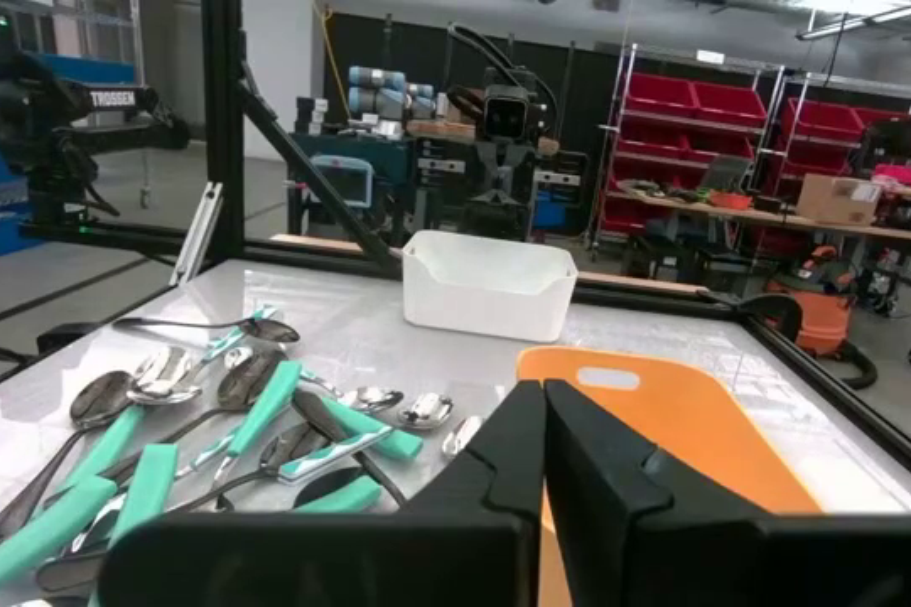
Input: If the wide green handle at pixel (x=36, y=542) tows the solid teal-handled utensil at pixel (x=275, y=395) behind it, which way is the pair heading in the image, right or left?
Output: Left.
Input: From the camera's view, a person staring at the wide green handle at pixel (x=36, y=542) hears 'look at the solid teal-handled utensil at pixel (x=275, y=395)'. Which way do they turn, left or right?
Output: Right.
